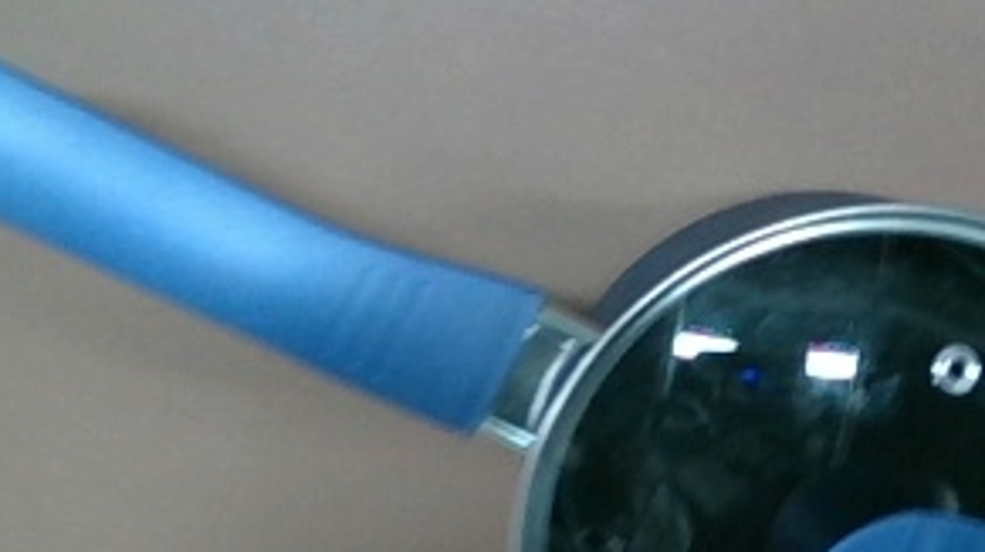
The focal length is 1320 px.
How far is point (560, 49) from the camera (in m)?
0.364
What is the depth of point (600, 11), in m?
0.363
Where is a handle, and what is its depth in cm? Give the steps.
Location: (424, 333)
Edges: (110, 268), (163, 147)
Span in pixels = √((163 - 110)² + (268 - 147)²) = 132 px
Physical span ≈ 2.8 cm
Distance from the camera = focal length × physical span / span in pixels = 1320 × 2.8 / 132 = 28.0 cm
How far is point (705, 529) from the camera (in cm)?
31.3
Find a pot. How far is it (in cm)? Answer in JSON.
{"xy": [868, 540], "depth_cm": 25.8}
